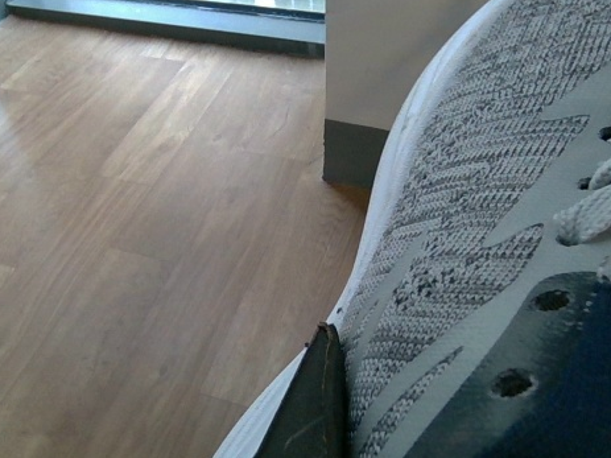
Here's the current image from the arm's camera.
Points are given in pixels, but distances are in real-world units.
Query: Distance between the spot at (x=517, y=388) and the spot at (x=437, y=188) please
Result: 0.051 m
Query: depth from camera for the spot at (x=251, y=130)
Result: 1.076 m
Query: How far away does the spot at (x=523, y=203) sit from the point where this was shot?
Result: 0.088 m
